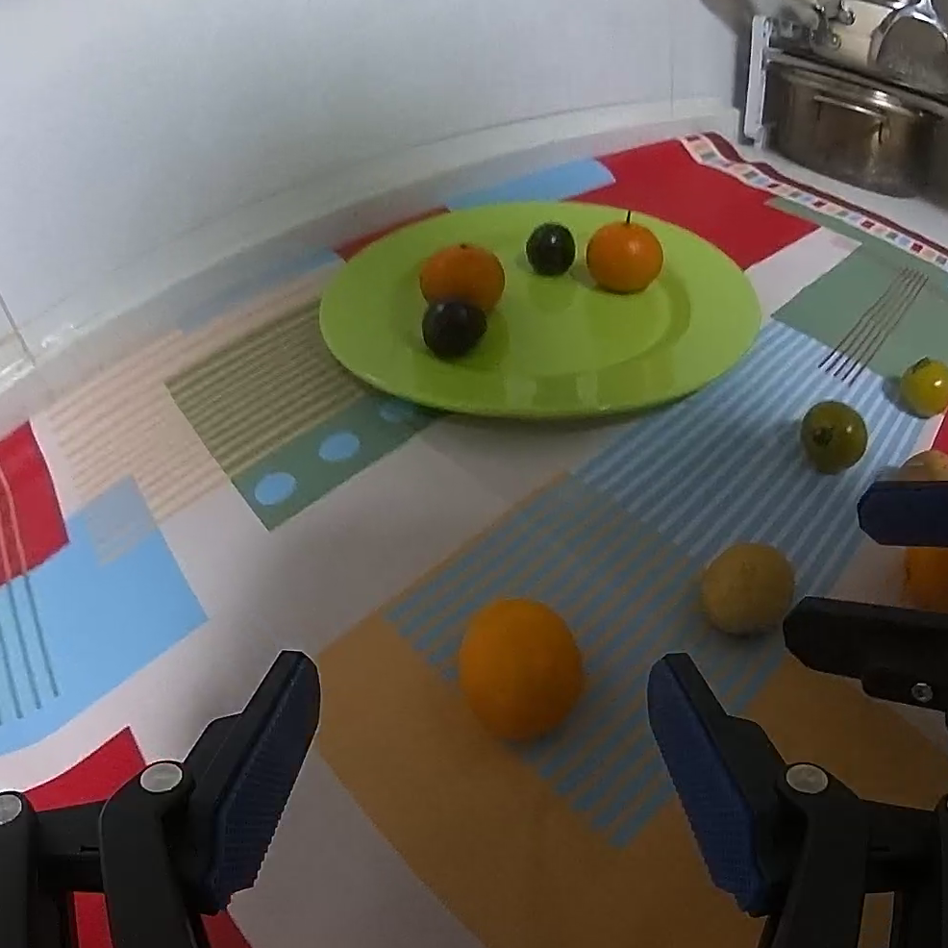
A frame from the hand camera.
- estimated width of the orange near (x=519, y=657): 1.2 in
- farther of the orange near (x=519, y=657) and the green fruit near (x=835, y=436): the green fruit
- depth to the yellow-green fruit near (x=749, y=584): 6.1 in
